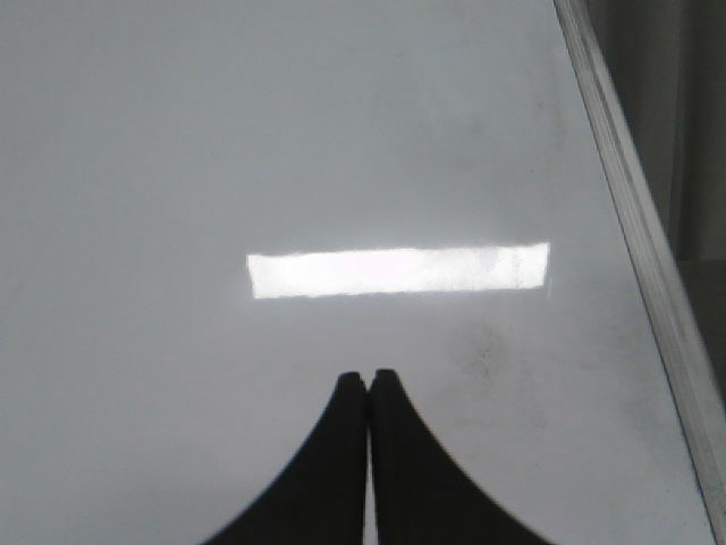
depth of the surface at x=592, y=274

about 270 mm

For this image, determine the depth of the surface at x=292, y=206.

about 288 mm

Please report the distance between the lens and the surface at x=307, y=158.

about 301 mm

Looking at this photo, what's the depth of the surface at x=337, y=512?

about 67 mm

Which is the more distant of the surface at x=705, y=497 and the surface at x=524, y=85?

the surface at x=524, y=85

